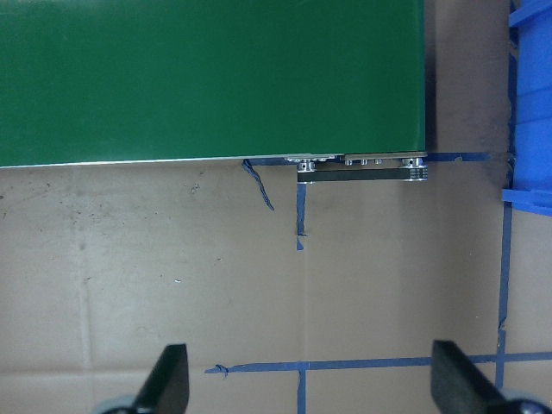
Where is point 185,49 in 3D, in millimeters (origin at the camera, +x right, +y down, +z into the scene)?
(-85, -144, 366)

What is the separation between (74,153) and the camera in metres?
0.371

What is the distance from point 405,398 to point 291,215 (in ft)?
0.858

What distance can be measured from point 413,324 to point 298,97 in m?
0.296

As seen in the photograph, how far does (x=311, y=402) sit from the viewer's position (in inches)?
18.82

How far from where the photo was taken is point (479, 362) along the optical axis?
47.9 cm

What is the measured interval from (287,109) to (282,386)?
320 mm

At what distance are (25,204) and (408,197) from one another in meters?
0.427

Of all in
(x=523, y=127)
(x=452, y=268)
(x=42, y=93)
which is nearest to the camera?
(x=42, y=93)

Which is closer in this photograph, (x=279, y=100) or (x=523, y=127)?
(x=279, y=100)

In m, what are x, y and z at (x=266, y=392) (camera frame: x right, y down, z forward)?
(-0.014, 0.220, 0.474)

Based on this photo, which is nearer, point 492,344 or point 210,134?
point 210,134

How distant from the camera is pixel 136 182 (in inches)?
17.47

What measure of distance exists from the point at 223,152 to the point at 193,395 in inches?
11.57

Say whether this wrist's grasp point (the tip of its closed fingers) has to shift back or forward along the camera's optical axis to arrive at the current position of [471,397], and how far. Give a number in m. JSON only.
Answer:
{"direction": "back", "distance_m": 0.046}

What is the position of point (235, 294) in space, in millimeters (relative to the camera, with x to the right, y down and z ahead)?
(-49, 101, 461)

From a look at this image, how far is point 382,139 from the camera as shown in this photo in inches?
14.84

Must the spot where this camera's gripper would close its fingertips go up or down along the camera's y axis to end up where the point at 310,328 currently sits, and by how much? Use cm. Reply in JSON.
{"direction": "down", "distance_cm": 8.4}

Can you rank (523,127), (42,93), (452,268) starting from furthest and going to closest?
(452,268), (523,127), (42,93)

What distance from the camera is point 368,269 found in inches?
18.24

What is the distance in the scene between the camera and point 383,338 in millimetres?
472

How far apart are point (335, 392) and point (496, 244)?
0.257 meters

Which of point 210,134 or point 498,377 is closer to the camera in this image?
point 210,134

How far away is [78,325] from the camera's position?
0.459 m

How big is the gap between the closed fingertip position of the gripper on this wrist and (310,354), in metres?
0.333

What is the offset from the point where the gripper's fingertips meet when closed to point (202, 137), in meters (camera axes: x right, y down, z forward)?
(-0.082, -0.122, 0.213)

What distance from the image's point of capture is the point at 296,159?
1.270 feet
